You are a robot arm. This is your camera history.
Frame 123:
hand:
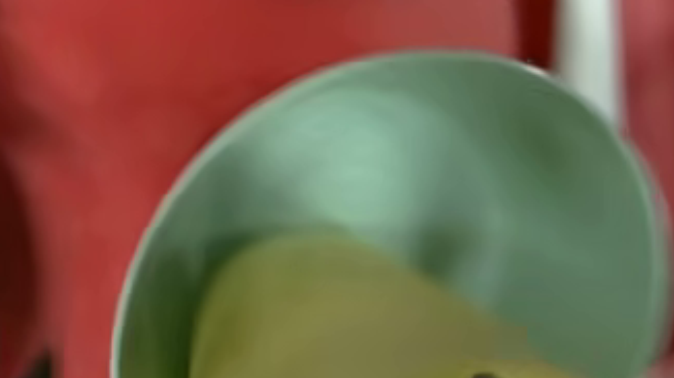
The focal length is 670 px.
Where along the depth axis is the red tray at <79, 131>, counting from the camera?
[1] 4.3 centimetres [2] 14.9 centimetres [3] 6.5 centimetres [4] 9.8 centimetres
2
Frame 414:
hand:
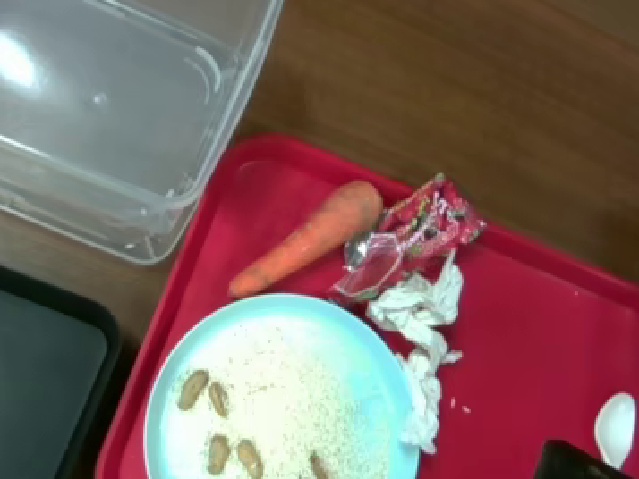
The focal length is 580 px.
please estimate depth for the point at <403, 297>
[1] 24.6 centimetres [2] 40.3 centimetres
2
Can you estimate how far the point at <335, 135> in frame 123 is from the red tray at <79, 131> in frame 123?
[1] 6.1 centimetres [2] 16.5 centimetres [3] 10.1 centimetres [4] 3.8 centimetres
1
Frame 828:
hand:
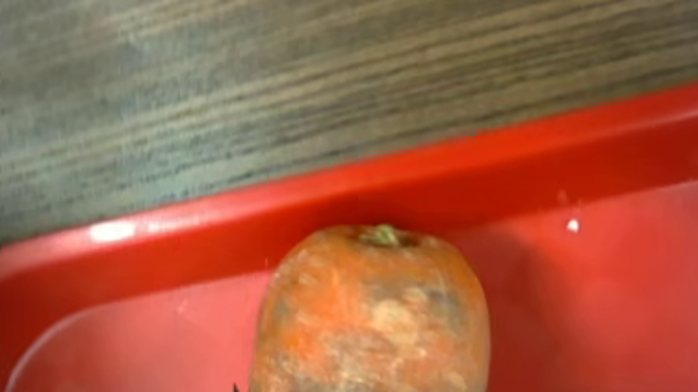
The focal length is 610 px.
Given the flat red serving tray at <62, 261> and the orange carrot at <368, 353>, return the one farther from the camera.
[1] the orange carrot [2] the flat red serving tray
2
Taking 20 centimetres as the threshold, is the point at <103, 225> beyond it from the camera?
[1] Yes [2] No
2
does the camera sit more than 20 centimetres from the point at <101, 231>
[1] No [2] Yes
1
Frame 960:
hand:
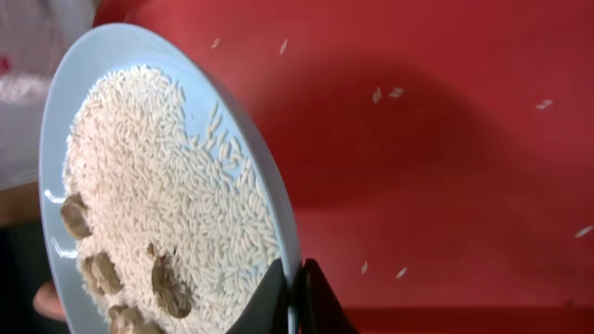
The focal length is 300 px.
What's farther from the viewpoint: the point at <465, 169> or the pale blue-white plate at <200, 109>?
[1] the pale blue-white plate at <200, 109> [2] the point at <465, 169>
2
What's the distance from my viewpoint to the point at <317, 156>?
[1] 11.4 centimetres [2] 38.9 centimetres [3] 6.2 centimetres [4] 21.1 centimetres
4
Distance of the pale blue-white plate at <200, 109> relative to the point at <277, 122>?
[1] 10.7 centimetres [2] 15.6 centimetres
1
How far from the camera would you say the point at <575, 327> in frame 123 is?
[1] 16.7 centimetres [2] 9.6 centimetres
1
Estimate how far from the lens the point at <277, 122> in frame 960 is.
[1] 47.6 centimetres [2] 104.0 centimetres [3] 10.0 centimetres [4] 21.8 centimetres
4
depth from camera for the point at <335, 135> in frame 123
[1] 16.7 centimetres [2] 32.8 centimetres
1
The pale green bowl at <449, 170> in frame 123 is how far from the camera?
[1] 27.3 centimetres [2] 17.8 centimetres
2
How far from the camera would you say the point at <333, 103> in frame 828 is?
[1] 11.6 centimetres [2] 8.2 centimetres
1
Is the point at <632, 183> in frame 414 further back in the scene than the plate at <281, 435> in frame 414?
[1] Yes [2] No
1
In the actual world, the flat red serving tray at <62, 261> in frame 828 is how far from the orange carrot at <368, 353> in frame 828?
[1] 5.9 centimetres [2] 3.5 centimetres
1
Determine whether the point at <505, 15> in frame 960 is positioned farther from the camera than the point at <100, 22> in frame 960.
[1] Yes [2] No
2
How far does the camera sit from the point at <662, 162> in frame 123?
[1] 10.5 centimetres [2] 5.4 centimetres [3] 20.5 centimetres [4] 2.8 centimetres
3
